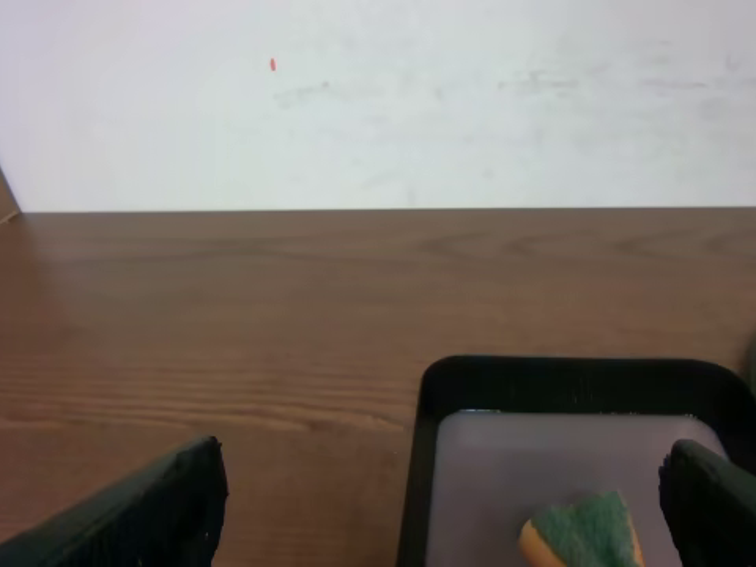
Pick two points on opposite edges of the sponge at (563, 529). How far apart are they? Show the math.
True size ≈ 4.9 cm
Edge pixels: (522, 529), (633, 529)
Size in pixels = 633 - 522 = 111 px
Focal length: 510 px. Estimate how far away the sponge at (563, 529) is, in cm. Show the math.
Distance from the camera = focal length × true size / size in pixels = 510 × 4.9 / 111 = 22.5 cm
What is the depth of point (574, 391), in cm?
31.5
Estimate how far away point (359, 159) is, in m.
0.586
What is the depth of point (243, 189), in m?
0.608
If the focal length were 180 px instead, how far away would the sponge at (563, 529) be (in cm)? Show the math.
Distance from the camera = focal length × true size / size in pixels = 180 × 4.9 / 111 = 7.9 cm
